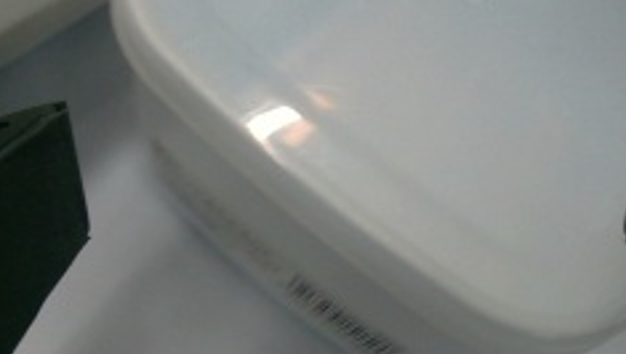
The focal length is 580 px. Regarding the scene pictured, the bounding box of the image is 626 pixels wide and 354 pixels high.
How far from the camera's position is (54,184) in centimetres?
8.4

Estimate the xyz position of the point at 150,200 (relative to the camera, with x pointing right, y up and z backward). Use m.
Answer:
(-0.041, -0.006, -0.147)

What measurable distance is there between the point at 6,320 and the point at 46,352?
59 mm

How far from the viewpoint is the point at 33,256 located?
79 mm

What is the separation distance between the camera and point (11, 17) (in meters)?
0.146

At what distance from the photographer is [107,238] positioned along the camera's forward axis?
0.141 m

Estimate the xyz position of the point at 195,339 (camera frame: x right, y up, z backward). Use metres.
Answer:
(-0.027, -0.037, -0.135)

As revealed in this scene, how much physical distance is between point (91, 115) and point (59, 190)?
75 millimetres

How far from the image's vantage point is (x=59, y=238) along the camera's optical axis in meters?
0.085

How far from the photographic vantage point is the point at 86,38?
0.536ft

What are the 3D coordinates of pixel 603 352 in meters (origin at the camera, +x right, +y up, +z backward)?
(0.080, -0.048, -0.161)

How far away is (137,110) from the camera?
0.158 metres

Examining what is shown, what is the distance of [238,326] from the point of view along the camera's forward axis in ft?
0.457

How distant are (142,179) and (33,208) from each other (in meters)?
0.071

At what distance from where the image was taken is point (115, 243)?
0.461 ft

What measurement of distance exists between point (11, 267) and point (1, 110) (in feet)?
0.291
